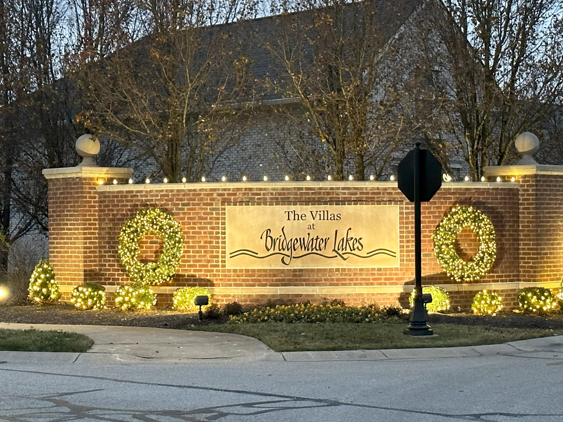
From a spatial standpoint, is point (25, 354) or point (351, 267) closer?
point (25, 354)

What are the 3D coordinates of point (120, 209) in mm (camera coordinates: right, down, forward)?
(-3239, -25, 17873)

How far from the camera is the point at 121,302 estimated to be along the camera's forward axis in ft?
56.8

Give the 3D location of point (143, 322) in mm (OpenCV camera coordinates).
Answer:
(-2408, 1956, 15467)

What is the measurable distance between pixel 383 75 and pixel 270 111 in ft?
17.7

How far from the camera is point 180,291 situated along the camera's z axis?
1724 centimetres

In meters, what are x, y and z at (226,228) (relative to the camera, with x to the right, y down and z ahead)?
(-1.09, 0.35, 17.42)

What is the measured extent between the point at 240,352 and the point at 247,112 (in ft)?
39.3

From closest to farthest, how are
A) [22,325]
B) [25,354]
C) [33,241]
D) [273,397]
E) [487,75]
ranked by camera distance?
1. [273,397]
2. [25,354]
3. [22,325]
4. [487,75]
5. [33,241]

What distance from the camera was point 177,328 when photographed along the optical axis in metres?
14.9

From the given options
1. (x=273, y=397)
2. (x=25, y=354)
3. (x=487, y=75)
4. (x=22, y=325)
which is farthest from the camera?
(x=487, y=75)

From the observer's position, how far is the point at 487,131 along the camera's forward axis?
20.8m

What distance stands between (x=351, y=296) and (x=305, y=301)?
90cm

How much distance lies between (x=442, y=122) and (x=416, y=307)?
8.02m

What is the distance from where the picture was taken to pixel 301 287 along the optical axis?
1712 cm

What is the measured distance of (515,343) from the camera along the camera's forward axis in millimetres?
13308

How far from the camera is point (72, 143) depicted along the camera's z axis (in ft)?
81.5

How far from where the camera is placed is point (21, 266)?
779 inches

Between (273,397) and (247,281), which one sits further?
(247,281)

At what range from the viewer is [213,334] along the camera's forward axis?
46.0ft

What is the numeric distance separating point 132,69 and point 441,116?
751 centimetres

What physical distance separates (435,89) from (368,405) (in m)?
13.1

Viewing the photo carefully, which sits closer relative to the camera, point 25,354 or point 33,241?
point 25,354
